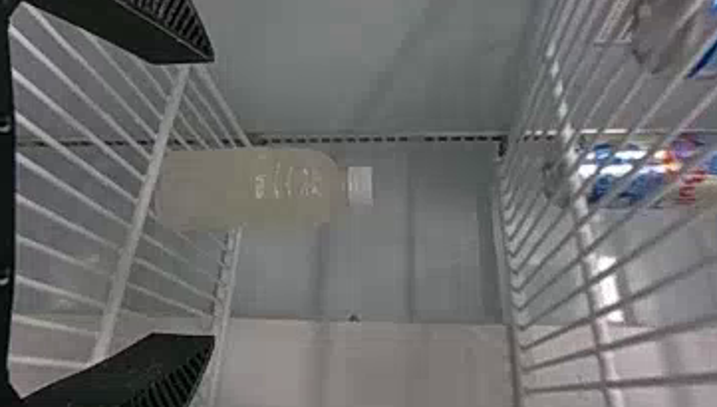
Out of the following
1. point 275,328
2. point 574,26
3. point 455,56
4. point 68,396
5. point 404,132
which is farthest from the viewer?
point 404,132

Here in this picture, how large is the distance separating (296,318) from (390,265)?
4.29 inches

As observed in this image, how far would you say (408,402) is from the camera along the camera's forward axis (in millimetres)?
384

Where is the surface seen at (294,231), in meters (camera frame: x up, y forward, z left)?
(-0.030, 0.475, 0.069)

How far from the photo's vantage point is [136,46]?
0.154 meters

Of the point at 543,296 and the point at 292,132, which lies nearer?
the point at 543,296

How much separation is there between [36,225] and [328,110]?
1.129 ft

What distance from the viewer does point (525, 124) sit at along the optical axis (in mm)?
354

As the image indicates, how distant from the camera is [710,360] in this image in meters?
0.363

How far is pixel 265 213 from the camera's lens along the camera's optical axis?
0.304m

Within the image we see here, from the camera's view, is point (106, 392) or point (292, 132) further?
point (292, 132)

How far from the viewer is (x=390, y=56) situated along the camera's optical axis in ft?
1.167

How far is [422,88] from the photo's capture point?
38.9 cm

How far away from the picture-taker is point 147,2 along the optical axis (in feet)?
0.445

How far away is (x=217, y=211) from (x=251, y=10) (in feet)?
0.498

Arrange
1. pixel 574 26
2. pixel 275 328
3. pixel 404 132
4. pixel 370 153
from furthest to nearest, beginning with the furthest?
1. pixel 370 153
2. pixel 404 132
3. pixel 275 328
4. pixel 574 26

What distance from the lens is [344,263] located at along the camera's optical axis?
0.456 metres

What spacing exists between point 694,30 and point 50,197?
576 mm

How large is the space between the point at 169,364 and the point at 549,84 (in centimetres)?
27.9

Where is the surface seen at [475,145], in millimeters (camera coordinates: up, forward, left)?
(63, 463, -128)

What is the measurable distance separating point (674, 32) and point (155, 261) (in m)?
0.450

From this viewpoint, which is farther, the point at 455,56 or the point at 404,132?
the point at 404,132

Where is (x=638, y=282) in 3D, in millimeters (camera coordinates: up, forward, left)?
(-80, 418, -280)
